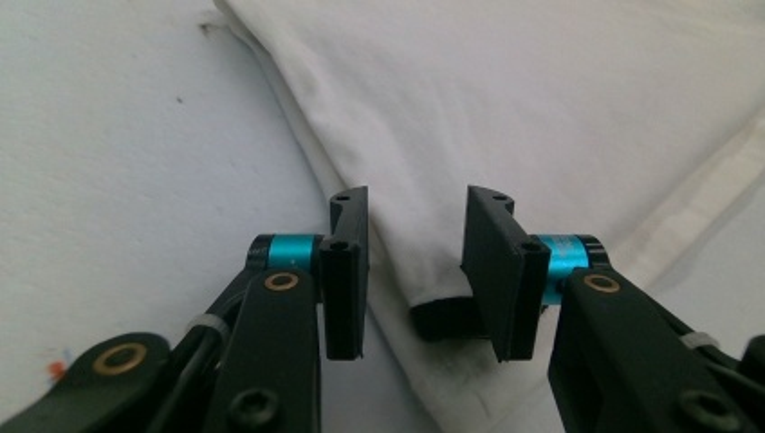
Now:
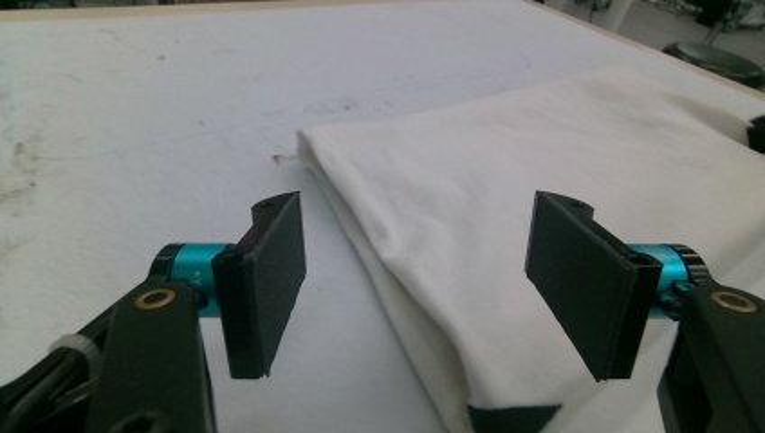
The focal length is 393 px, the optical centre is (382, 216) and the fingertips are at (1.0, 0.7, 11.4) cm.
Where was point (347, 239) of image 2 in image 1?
[296, 143]
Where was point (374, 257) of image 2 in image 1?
[331, 171]
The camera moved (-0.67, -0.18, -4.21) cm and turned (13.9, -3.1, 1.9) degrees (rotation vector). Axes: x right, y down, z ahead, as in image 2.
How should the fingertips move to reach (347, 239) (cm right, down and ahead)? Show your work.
Same point in image 1: (296, 143)
Lens distortion: small
Corrected for the turn = (296, 143) rotated by (-13.9, 3.1, -1.9) degrees = (318, 242)
Shift in x = 318 - 347 = -29 px
Pixels from centre = 318 - 382 = -64 px
Depth = (focal length · move right - pixels from centre · move ahead) / shift = (393 · (-0.67) - (-64) · (-4.21)) / (-29) = (-263.31 - 269.44) / (-29) = -532.75 / (-29) = 18.4 cm
Right of the camera = (x - centre x) · depth / focal length = (347 - 382) · 18.4 / 393 = -1.6 cm
Down from the camera = (y - centre y) · depth / focal length = (239 - 216) · 18.4 / 393 = 1.1 cm
Offset = (right, down, depth) - fingertips = (-1.6, 1.1, 18.4) - (1.0, 0.7, 11.4) = (-2.6, 0.4, 7.0) cm
Is that point where the fingertips would close? no
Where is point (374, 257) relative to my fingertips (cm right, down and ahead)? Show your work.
Same point in image 1: (331, 171)
Lens distortion: small
Corrected for the turn = (331, 171) rotated by (-13.9, 3.1, -1.9) degrees = (353, 268)
Shift in x = 353 - 374 = -21 px
Pixels from centre = 353 - 382 = -29 px
Depth = (focal length · move right - pixels from centre · move ahead) / shift = (393 · (-0.67) - (-29) · (-4.21)) / (-21) = (-263.31 - 122.09) / (-21) = -385.4 / (-21) = 18.4 cm
Right of the camera = (x - centre x) · depth / focal length = (374 - 382) · 18.4 / 393 = -0.4 cm
Down from the camera = (y - centre y) · depth / focal length = (257 - 216) · 18.4 / 393 = 1.9 cm
Offset = (right, down, depth) - fingertips = (-0.4, 1.9, 18.4) - (1.0, 0.7, 11.4) = (-1.4, 1.2, 7.0) cm
Is that point where the fingertips would close? no
